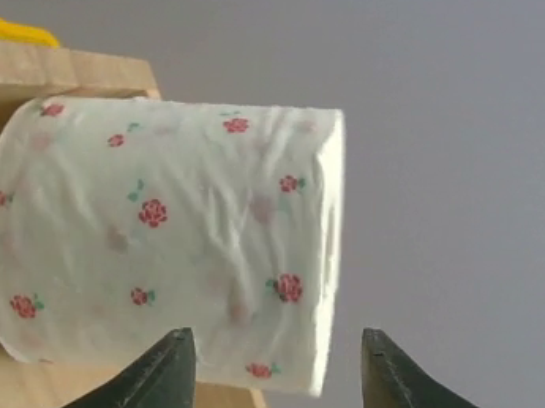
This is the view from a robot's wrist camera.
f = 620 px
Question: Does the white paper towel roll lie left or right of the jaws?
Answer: left

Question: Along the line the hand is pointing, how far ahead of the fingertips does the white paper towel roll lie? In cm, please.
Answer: 5.5 centimetres

